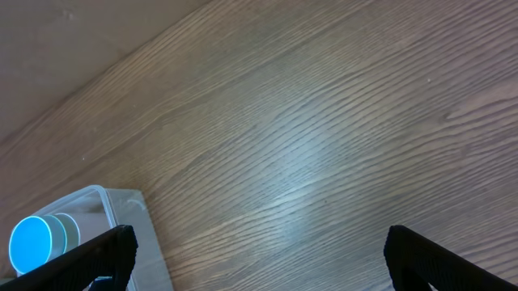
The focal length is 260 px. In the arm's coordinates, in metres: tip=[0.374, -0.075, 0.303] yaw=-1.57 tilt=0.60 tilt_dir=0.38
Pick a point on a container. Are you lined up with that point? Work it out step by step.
Container: pixel (114, 204)
Where the gripper would land if it went straight down: (307, 192)
Gap right in the picture ≈ -0.273 m
Gap up in the picture ≈ -0.020 m
Picture right, in the arm's axes = (cos(yaw), sin(yaw)) = (cos(-1.57), sin(-1.57)) = (0.001, -1.000)
Picture up, in the arm's axes = (-sin(yaw), cos(yaw)) = (1.000, 0.001)
Move = gap right × picture right + gap up × picture up = -0.273 × (0.001, -1.000) + (-0.020) × (1.000, 0.001) = (-0.020, 0.273) m
Goal = tip + move = (0.374, -0.075) + (-0.020, 0.273) = (0.354, 0.198) m
Length of the move = √((-0.020)² + 0.273²) = 0.274 m
Lined up (within 0.02 m)? 0.274 ≥ 0.02, so no
